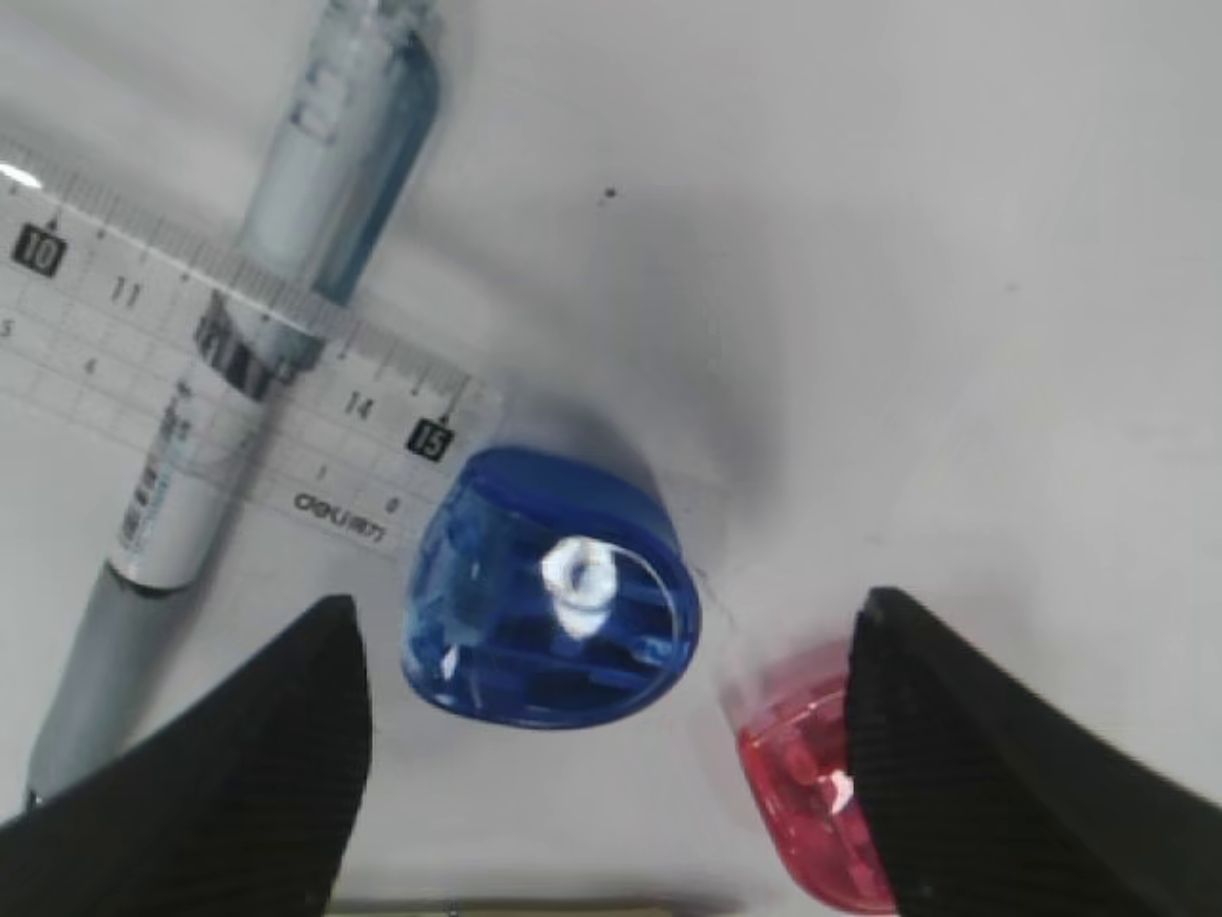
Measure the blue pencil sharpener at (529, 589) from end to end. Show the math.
Physical size ≈ 4.0 cm
Edge pixels: (417, 564), (697, 628)
Size in the image = √((697 − 417)² + (628 − 564)²) = 287 px
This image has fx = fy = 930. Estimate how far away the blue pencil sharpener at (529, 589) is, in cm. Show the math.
Distance from the camera = focal length × physical size ÷ size in the image = 930 × 4.0 ÷ 287 = 13.0 cm
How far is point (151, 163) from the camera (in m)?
0.118
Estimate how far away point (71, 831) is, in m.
0.070
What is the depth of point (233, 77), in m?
0.115
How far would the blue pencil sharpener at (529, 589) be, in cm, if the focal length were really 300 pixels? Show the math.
Distance from the camera = focal length × physical size ÷ size in the image = 300 × 4.0 ÷ 287 = 4.2 cm
